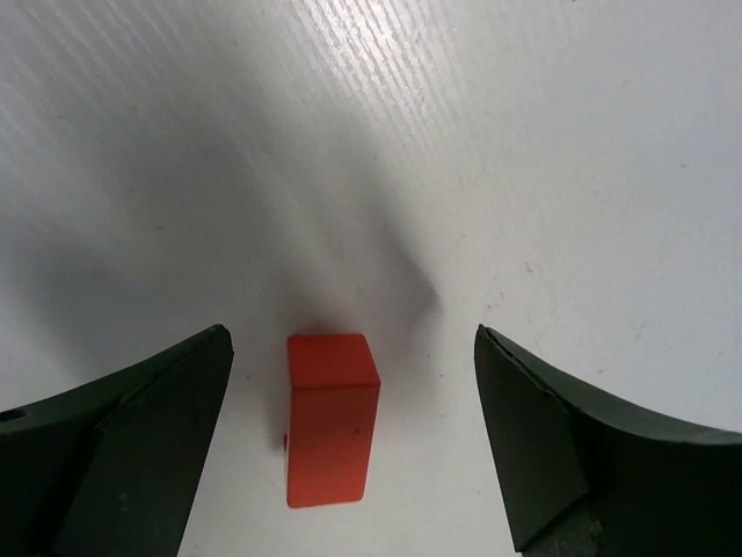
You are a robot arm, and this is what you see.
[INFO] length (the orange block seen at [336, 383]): 6.4 cm
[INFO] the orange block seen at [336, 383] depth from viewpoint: 14.6 cm
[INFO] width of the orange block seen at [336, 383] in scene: 2.9 cm
